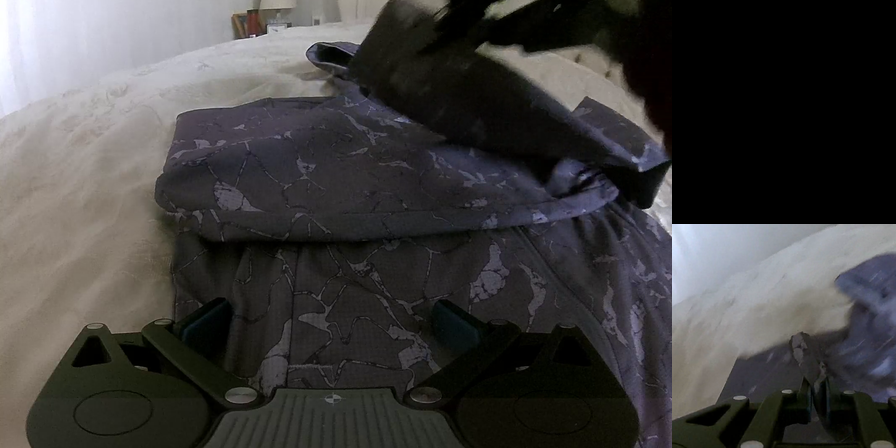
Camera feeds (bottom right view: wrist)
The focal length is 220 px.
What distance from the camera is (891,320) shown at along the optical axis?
0.908 ft

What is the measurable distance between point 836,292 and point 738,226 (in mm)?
1095

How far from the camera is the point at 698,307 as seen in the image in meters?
0.580

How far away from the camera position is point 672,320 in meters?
0.575

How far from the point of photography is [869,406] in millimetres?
80

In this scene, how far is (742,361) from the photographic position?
0.343 metres

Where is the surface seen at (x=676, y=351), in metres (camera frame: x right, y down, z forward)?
(-0.242, 0.034, 0.452)

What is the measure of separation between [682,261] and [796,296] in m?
1.082

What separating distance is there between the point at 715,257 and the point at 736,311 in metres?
0.956

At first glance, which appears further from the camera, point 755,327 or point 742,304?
point 742,304

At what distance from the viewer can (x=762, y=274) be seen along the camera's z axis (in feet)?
1.970

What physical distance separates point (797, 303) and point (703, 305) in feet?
0.988

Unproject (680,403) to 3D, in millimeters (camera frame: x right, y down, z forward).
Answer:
(-177, 110, 328)

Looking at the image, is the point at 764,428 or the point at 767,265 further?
the point at 767,265

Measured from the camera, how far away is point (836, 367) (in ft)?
0.880

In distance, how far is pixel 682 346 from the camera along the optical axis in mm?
461

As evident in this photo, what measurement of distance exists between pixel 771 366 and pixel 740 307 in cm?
22.6

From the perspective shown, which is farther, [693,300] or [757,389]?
[693,300]

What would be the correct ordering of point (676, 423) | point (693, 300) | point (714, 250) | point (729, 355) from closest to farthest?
point (676, 423) < point (729, 355) < point (693, 300) < point (714, 250)

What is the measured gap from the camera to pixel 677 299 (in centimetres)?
129.8

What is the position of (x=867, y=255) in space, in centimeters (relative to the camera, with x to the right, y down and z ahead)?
(19.5, -19.3, 47.1)

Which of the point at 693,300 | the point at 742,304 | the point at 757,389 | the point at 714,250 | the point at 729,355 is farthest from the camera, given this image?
the point at 714,250

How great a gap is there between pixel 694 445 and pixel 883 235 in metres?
0.668
